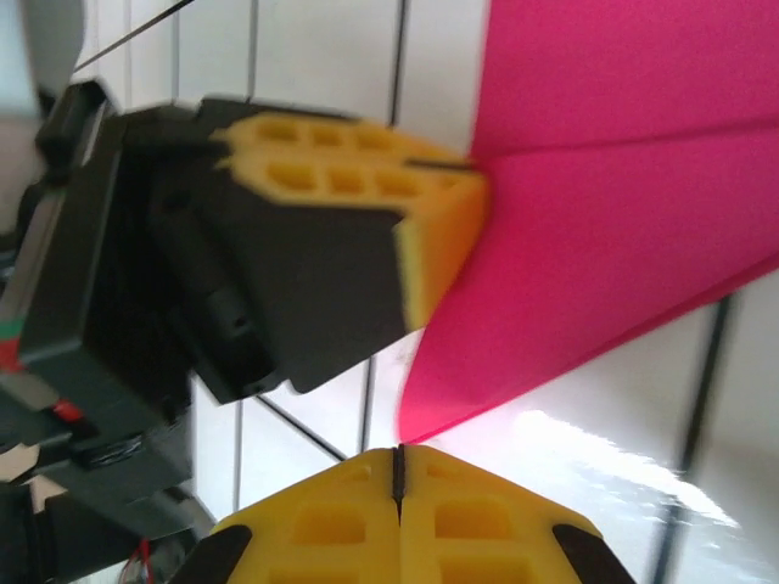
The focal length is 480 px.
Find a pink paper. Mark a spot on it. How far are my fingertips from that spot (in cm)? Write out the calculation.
Where the fingertips would meet: pixel (399, 474), depth ≈ 9.3 cm
Pink paper: pixel (606, 242), depth ≈ 10.7 cm
Ahead = object depth - fingertip depth = 10.7 - 9.3 = 1.4 cm
Right of the fingertips ≈ 4.7 cm
Down from the fingertips ≈ -4.7 cm
Straight-line distance = √(ahead² + right² + down²) = √(1.4² + 4.7² + (-4.7)²) = 6.8 cm
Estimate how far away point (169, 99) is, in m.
0.300
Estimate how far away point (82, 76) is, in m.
0.467
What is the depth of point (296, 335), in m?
0.108
